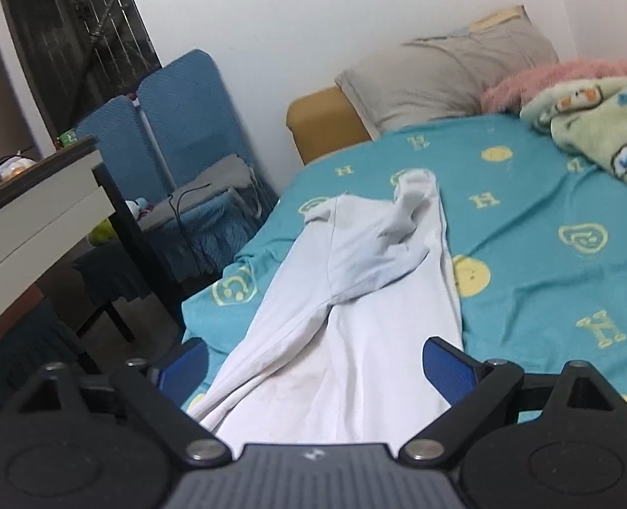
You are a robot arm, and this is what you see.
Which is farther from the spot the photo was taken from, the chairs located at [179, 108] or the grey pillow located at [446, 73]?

chairs

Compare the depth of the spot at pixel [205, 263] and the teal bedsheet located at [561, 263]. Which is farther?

spot at pixel [205, 263]

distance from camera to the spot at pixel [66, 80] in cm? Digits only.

144.6

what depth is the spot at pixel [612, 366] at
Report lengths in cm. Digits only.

23.1

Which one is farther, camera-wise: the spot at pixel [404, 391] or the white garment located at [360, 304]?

white garment located at [360, 304]

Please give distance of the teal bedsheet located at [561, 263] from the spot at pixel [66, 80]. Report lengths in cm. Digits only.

209.8

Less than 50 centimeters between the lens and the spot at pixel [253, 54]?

no

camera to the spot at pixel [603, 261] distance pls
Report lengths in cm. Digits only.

35.0

